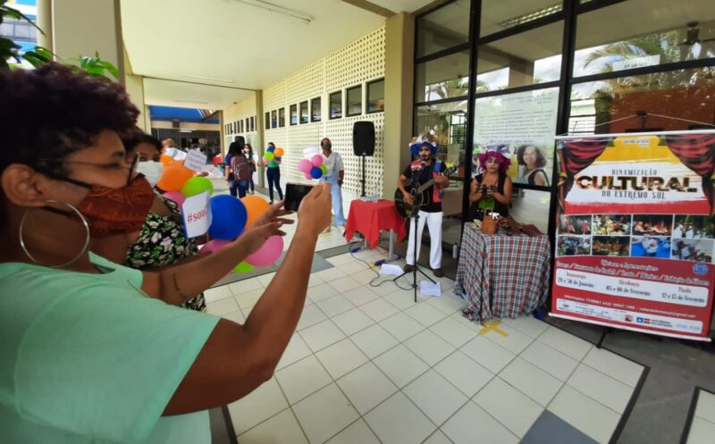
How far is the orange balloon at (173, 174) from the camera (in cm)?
181.3
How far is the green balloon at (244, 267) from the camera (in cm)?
181.6
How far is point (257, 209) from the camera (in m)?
1.931
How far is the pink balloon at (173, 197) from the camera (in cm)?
180.5
